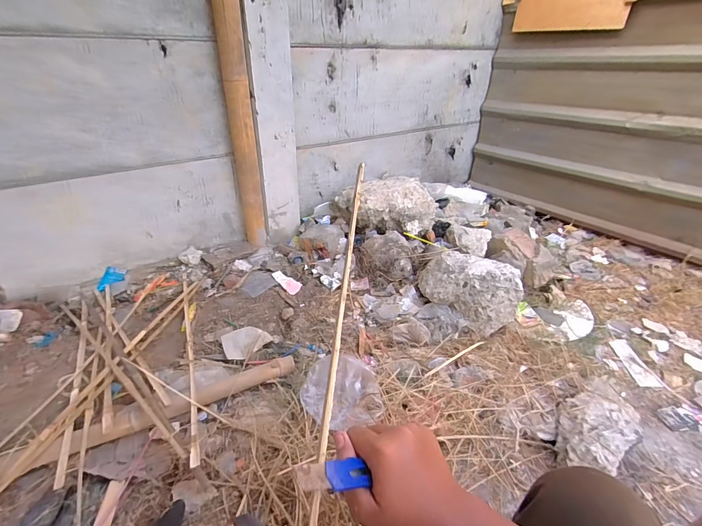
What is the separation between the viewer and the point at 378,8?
141.1cm

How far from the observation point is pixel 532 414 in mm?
920

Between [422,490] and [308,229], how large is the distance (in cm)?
139.1

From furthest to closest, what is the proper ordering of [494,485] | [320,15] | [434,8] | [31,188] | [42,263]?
[434,8], [320,15], [42,263], [31,188], [494,485]

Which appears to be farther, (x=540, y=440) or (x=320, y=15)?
(x=320, y=15)

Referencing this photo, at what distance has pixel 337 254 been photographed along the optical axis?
5.054ft

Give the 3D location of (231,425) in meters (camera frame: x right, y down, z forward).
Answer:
(-0.306, 0.416, 0.874)

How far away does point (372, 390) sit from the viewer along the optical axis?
86.0 cm

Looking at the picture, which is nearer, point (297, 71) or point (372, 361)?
point (372, 361)

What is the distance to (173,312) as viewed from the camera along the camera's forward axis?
1.187 meters

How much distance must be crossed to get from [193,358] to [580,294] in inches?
56.13

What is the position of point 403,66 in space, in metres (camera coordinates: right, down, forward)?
(0.249, -0.937, 1.623)

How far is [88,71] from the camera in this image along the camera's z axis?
39.96 inches

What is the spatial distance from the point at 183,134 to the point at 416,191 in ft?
3.129

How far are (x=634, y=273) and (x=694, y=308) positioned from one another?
0.773 feet

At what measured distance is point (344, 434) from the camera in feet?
1.070

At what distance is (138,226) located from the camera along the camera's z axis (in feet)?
4.294

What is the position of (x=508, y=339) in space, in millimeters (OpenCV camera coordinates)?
(544, 264, 1173)

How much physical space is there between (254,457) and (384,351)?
19.37 inches

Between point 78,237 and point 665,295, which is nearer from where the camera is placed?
point 78,237

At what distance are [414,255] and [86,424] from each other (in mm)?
1163

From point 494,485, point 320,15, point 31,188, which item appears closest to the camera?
point 494,485

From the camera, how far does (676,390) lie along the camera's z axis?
1.024 metres
